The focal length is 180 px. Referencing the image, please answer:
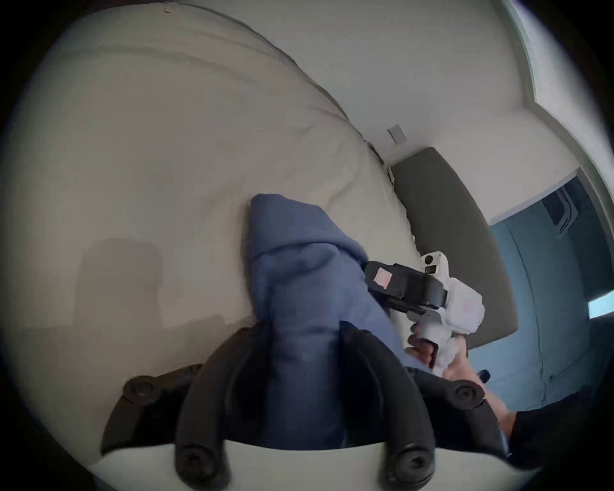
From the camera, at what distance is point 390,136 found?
119.2 cm

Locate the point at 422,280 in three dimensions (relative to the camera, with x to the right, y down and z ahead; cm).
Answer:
(13.6, 4.0, 18.5)

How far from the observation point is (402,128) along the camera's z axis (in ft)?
3.634

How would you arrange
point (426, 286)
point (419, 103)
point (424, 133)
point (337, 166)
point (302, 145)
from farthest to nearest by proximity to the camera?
point (424, 133) → point (419, 103) → point (337, 166) → point (302, 145) → point (426, 286)

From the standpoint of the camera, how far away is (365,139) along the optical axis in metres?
1.237

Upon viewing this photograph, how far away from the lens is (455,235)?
85.5 centimetres

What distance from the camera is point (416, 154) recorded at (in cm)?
124.7

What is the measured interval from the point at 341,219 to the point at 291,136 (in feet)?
0.431

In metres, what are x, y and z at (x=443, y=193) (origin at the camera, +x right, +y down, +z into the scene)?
(0.934, -0.363, 0.993)

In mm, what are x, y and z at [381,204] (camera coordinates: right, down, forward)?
(214, -120, 488)

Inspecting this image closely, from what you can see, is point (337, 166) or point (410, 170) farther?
point (410, 170)

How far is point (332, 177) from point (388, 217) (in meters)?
0.297

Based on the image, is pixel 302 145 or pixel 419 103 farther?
pixel 419 103

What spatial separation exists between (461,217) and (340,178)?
106.1 centimetres

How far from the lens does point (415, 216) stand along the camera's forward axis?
1.106 metres

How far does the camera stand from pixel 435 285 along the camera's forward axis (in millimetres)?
180

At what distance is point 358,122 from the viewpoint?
1.119m

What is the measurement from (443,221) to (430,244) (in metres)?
0.178

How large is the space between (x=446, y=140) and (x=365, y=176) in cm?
143.1

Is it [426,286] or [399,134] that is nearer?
[426,286]

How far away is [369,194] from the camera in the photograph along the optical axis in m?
0.415

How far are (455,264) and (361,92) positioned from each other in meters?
1.250

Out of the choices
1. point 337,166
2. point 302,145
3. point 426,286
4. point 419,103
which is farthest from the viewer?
point 419,103
